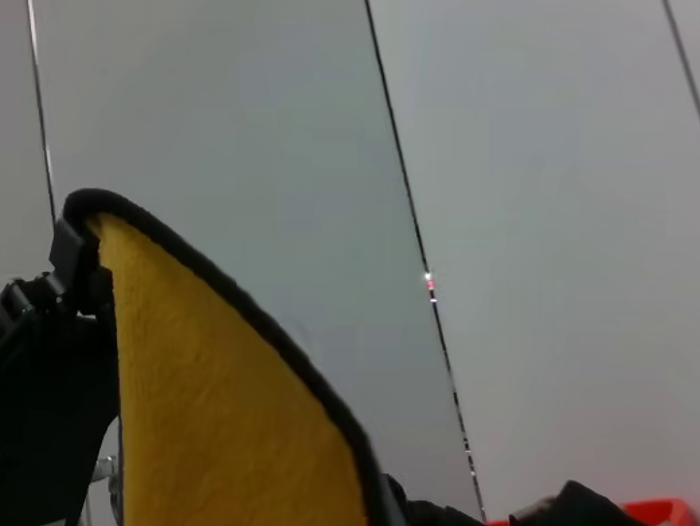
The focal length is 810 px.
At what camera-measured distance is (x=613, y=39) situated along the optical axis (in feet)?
2.239

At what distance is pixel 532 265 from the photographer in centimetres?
79.6

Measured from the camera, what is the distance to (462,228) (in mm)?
888

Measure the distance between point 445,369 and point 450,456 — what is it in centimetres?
9.5

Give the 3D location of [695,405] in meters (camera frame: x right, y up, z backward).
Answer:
(0.270, -0.111, -0.649)

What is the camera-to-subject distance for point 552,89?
746 mm

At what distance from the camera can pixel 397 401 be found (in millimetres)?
884

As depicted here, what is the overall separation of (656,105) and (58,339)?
0.542 m

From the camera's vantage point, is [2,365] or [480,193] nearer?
[2,365]

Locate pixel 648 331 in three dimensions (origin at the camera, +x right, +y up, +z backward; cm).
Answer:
(24.6, -5.7, -68.2)

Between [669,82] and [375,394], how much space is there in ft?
1.401

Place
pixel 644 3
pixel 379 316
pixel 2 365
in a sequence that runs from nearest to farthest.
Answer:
pixel 2 365 < pixel 644 3 < pixel 379 316

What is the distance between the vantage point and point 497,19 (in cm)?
80.0

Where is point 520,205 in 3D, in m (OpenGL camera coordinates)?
(0.167, 0.057, -0.802)

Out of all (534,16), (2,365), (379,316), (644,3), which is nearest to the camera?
(2,365)

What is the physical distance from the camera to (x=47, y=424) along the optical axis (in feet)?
0.911

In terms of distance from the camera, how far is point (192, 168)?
0.858 metres

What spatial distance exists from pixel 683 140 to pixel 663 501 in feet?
0.908

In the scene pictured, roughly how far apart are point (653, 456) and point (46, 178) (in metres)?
0.611

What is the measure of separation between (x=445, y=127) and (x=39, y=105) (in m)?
0.423

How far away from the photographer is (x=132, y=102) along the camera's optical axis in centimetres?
84.8

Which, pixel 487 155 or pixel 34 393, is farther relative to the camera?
pixel 487 155

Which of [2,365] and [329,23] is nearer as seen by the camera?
[2,365]
